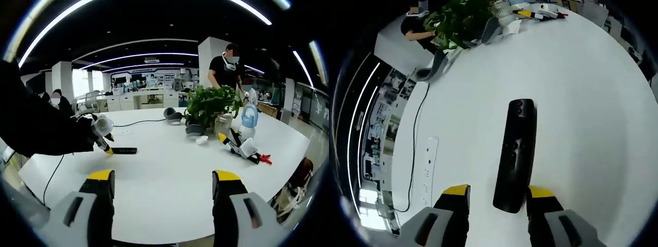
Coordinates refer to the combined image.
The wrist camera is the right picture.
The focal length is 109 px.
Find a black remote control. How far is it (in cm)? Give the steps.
Location: (516, 153)
Opposite edges: (501, 152), (533, 158)
Apparent size = √((533 - 501)² + (158 - 152)²) = 33 px
Actual size ≈ 4.1 cm
Depth = focal length · actual size / apparent size = 109 · 4.1 / 33 = 13.5 cm
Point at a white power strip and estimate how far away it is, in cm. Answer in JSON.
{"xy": [429, 165], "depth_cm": 22.3}
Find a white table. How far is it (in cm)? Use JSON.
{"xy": [586, 103], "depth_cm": 11.8}
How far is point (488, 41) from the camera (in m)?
0.276
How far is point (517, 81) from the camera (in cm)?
18.0
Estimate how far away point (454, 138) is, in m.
0.206
